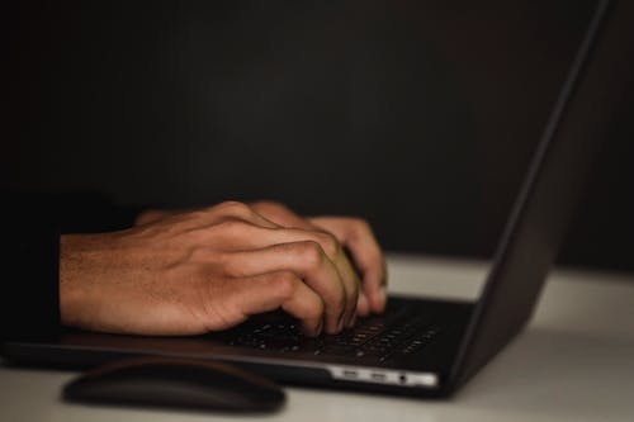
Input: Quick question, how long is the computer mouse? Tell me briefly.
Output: About 100 mm.
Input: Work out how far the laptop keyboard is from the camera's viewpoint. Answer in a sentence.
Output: The laptop keyboard sits about 842 mm away.
